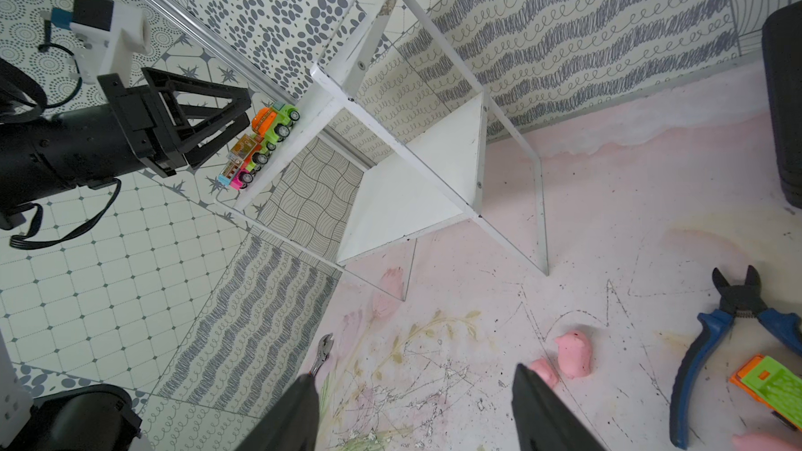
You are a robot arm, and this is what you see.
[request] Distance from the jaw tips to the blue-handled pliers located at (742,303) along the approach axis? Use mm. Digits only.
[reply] 133
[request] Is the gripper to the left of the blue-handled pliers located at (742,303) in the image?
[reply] Yes.
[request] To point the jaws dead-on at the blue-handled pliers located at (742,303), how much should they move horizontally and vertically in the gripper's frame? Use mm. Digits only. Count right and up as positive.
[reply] [272, -85]
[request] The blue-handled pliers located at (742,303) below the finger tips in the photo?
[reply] No.
